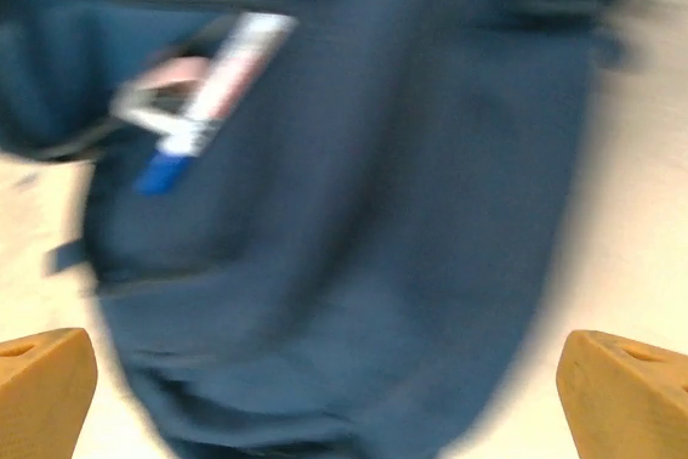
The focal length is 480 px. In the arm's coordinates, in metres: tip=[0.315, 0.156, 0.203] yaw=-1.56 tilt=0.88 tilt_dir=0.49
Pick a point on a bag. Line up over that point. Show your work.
Bag: at (371, 192)
Spot straight below the gripper: (486, 336)
Offset right in the image ≈ -0.037 m
Offset up in the image ≈ 0.063 m
Image right, in the arm's axes = (cos(yaw), sin(yaw)) = (cos(-1.56), sin(-1.56)) = (0.011, -1.000)
Image up, in the arm's axes = (-sin(yaw), cos(yaw)) = (1.000, 0.011)
Move = offset right × image right + offset up × image up = -0.037 × (0.011, -1.000) + 0.063 × (1.000, 0.011) = (0.063, 0.038) m
Target = tip + move = (0.315, 0.156) + (0.063, 0.038) = (0.378, 0.194) m
Length of the move = √(0.063² + 0.038²) = 0.074 m
Already lined up (within 0.02 m)? 0.074 ≥ 0.02, so no
